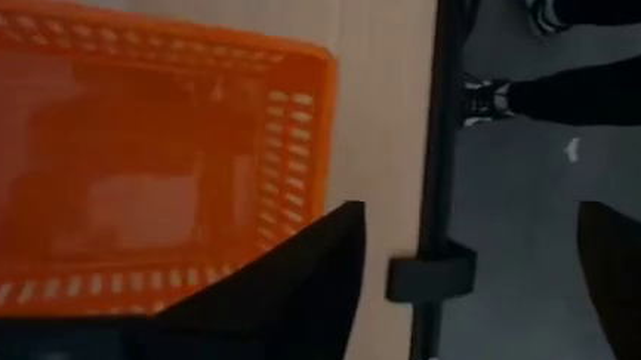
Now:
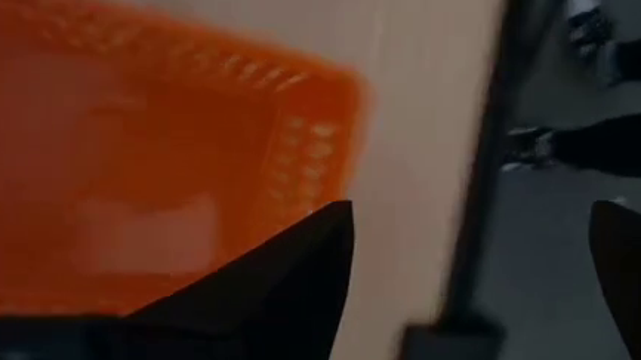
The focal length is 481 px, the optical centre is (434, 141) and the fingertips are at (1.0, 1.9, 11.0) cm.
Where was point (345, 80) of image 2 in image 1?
[316, 58]
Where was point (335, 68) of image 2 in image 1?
[308, 48]
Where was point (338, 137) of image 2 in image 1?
[316, 103]
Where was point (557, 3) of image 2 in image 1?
out of view
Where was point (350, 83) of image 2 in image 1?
[320, 60]
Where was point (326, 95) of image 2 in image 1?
[301, 70]
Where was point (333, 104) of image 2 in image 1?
[309, 77]
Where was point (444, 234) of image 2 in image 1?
[415, 179]
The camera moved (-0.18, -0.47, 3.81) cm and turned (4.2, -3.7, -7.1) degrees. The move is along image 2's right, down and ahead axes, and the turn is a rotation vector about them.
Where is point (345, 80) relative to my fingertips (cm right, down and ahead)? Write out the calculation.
Same point in image 1: (316, 58)
Lens distortion: small, but there's too little parallax to triangulate reliably
Estimated depth ≈ 14.8 cm
Right of the camera = (x − centre x) × depth / focal length = (345 − 434) × 14.8 / 481 = -2.7 cm
Down from the camera = (y − centre y) × depth / focal length = (80 − 141) × 14.8 / 481 = -1.9 cm
Offset = (right, down, depth) − fingertips = (-2.7, -1.9, 14.8) − (1.0, 1.9, 11.0) = (-3.7, -3.8, 3.8) cm
Would the fingertips close on that exact spot? no
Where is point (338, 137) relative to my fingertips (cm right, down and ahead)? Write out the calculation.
Same point in image 1: (316, 103)
Lens distortion: small
Without the rotation = (316, 103) rotated by (-4.2, 3.7, 7.1) degrees = (352, 126)
Parallax in x = 352 − 338 = 14 px
Pixels from centre = 352 − 434 = -82 px
Depth = (focal length × move right − pixels from centre × move ahead) / parallax = (481 × (-0.18) − (-82) × 3.81) / 14 = (-86.58 − (-312.42)) / 14 = 225.84 / 14 = 16.1 cm
Right of the camera = (x − centre x) × depth / focal length = (338 − 434) × 16.1 / 481 = -3.2 cm
Down from the camera = (y − centre y) × depth / focal length = (137 − 141) × 16.1 / 481 = -0.1 cm
Offset = (right, down, depth) − fingertips = (-3.2, -0.1, 16.1) − (1.0, 1.9, 11.0) = (-4.2, -2.0, 5.1) cm
Would the fingertips close on that exact spot? no
